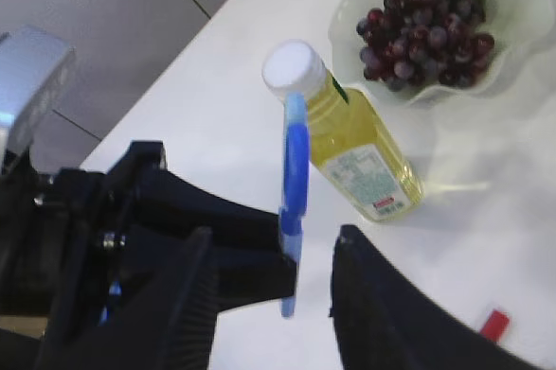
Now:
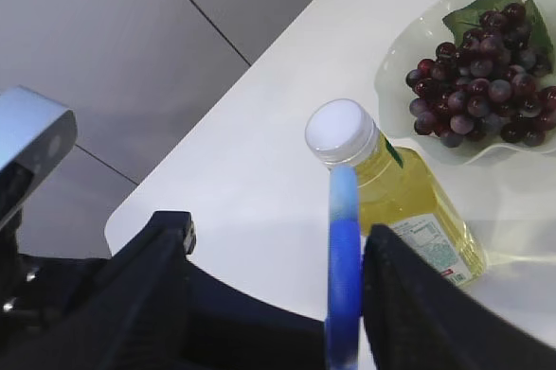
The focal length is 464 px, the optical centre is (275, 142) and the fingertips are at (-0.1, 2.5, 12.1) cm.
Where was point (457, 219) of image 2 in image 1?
[398, 153]
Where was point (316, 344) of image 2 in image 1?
[273, 230]
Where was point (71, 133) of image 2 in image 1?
[73, 68]
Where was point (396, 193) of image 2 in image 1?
[342, 127]
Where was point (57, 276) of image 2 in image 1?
[75, 178]
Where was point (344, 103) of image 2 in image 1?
[296, 44]
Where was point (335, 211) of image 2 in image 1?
[289, 121]
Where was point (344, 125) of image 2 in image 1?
[296, 63]
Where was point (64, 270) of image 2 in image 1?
[79, 175]
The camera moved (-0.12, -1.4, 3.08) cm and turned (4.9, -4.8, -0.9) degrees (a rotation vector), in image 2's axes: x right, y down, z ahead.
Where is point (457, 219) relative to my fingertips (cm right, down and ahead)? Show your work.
Same point in image 1: (398, 153)
Lens distortion: small
Corrected for the turn = (398, 153) rotated by (-4.9, 4.8, 0.9) degrees = (441, 196)
Parallax in y = 196 - 219 = -23 px
Pixels from centre = 196 - 142 = 54 px
Depth = (focal length * move down - pixels from centre * move ahead) / parallax = (464 * (-1.4) - 54 * 3.08) / (-23) = (-649.6 - 166.32) / (-23) = -815.92 / (-23) = 35.5 cm
Right of the camera ≈ 13.8 cm
Down from the camera ≈ 5.8 cm
Offset = (right, down, depth) - fingertips = (13.8, 5.8, 35.5) - (-0.1, 2.5, 12.1) = (13.9, 3.3, 23.4) cm
Between the fingers? no
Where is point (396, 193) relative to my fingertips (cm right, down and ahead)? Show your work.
Same point in image 1: (342, 127)
Lens distortion: small
Corrected for the turn = (342, 127) rotated by (-4.9, 4.8, 0.9) degrees = (382, 168)
Parallax in y = 168 - 193 = -25 px
Pixels from centre = 168 - 142 = 26 px
Depth = (focal length * move down - pixels from centre * move ahead) / parallax = (464 * (-1.4) - 26 * 3.08) / (-25) = (-649.6 - 80.08) / (-25) = -729.68 / (-25) = 29.2 cm
Right of the camera = (x - centre x) * depth / focal length = (396 - 275) * 29.2 / 464 = 7.6 cm
Down from the camera = (y - centre y) * depth / focal length = (193 - 142) * 29.2 / 464 = 3.2 cm
Offset = (right, down, depth) - fingertips = (7.6, 3.2, 29.2) - (-0.1, 2.5, 12.1) = (7.7, 0.7, 17.1) cm
Between the fingers? no
